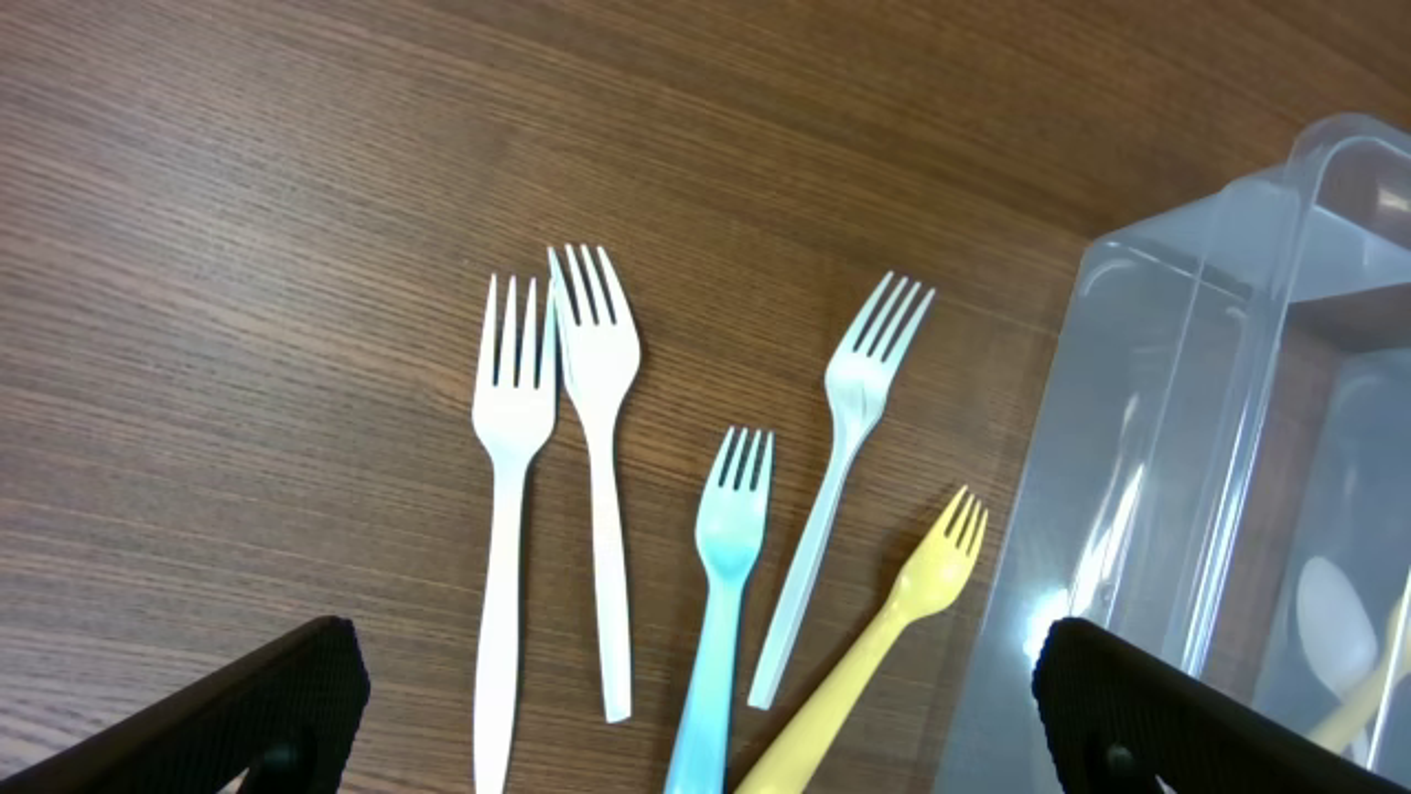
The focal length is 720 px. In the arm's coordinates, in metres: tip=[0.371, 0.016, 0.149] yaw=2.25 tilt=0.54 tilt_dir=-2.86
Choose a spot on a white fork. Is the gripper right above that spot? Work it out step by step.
White fork: at (516, 398)
Going straight down, the gripper lands at: (600, 512)
Error right in the image ≈ -0.029 m
Error up in the image ≈ 0.039 m
Image right, in the arm's axes = (cos(yaw), sin(yaw)) = (cos(2.25), sin(2.25)) = (-0.628, 0.778)
Image up, in the arm's axes = (-sin(yaw), cos(yaw)) = (-0.778, -0.628)
Move = error right · image right + error up · image up = -0.029 · (-0.628, 0.778) + 0.039 · (-0.778, -0.628) = (-0.012, -0.047) m
Target = tip + move = (0.371, 0.016) + (-0.012, -0.047) = (0.359, -0.031) m
Length of the move = √((-0.012)² + (-0.047)²) = 0.049 m
Lined up (within 0.02 m)? 0.049 ≥ 0.02, so no
